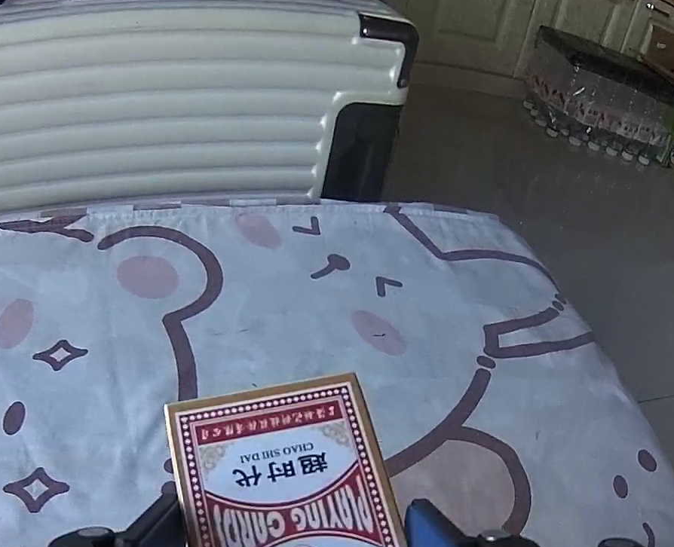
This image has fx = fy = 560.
**Question:** Give a pixel on the card box, and its distance along the optical axis in metres.
**Answer:** column 298, row 527, 0.128 m

**Question:** How far back from the lens is the spot at pixel column 547, row 348? (in metres)
**Answer:** 0.419 m

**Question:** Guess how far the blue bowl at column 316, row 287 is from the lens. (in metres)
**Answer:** Not found

